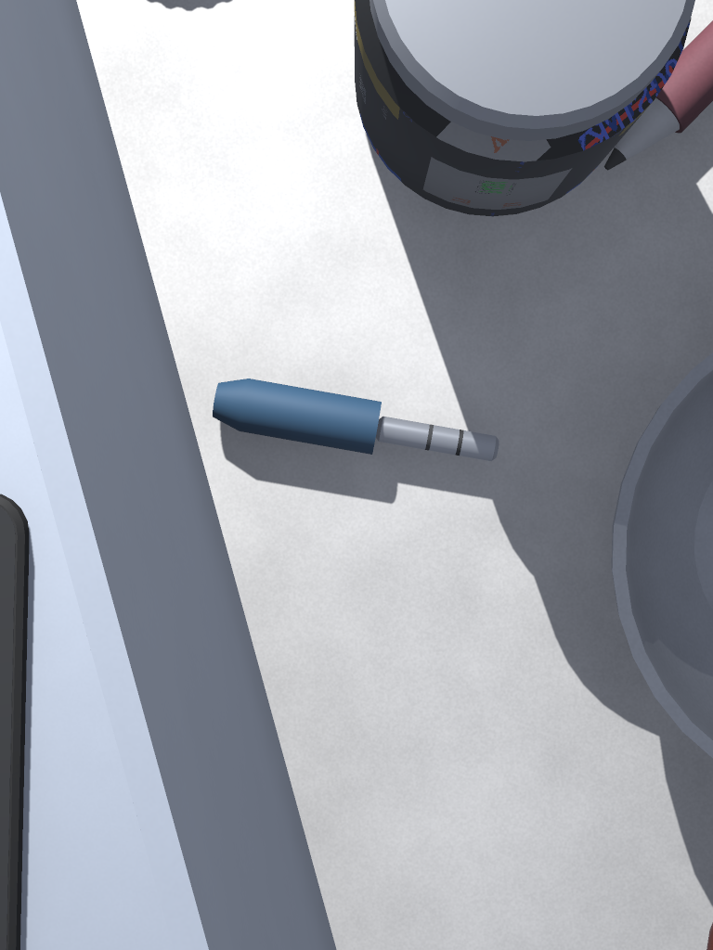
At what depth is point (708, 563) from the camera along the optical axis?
0.375 metres

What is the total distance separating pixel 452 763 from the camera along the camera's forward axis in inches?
14.96

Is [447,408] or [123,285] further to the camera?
[447,408]

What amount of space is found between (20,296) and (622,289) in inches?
8.06

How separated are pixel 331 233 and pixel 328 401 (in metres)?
0.044

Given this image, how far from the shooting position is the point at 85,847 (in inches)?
14.86

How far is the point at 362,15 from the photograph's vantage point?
0.981ft

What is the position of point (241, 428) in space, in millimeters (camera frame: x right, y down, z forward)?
(-28, -11, 369)

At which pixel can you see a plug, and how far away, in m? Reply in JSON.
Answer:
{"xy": [335, 420], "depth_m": 0.365}

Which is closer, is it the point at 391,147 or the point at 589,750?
the point at 391,147

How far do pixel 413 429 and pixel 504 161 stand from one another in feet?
0.281

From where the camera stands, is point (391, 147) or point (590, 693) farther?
point (590, 693)

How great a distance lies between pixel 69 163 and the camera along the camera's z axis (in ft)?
0.932

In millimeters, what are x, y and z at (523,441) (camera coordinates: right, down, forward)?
(42, -8, 379)

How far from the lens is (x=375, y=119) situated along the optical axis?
1.107ft

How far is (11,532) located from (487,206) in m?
0.139

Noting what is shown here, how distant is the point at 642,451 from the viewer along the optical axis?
0.338m

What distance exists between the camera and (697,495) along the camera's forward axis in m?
0.373
